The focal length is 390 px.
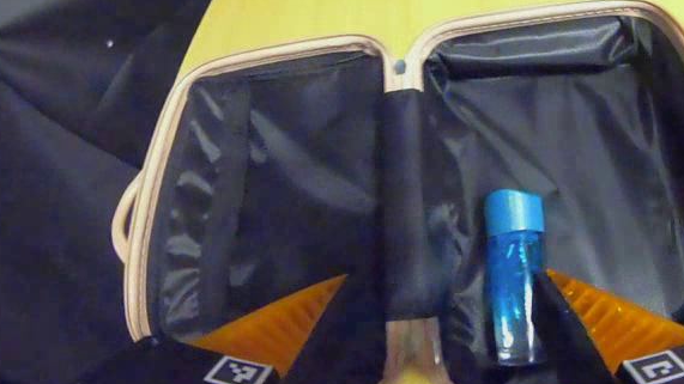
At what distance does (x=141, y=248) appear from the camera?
1.000ft

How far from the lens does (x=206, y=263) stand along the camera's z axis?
0.30 m

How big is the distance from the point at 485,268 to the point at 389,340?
0.08 meters

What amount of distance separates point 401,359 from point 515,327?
71mm

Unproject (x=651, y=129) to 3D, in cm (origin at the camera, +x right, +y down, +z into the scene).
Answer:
(22.9, -4.2, 22.0)

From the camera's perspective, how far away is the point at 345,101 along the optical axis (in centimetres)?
29.3

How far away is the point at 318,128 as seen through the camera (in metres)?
0.29

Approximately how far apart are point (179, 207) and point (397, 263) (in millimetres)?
206

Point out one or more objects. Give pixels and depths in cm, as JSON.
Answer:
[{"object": "suitcase", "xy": [442, 197], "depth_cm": 24.4}, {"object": "blue bottle", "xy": [512, 281], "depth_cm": 21.6}]

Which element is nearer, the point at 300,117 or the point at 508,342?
the point at 508,342

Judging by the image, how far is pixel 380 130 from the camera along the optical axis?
0.855 feet

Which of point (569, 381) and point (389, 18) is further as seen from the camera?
point (389, 18)

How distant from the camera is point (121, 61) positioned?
60.9 cm

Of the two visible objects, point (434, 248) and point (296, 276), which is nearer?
point (434, 248)

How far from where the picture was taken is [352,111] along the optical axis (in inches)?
11.30

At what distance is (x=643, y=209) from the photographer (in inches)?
8.38

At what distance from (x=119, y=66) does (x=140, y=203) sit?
45.9 centimetres

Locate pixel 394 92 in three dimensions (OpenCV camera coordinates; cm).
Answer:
(3.5, -7.8, 25.9)
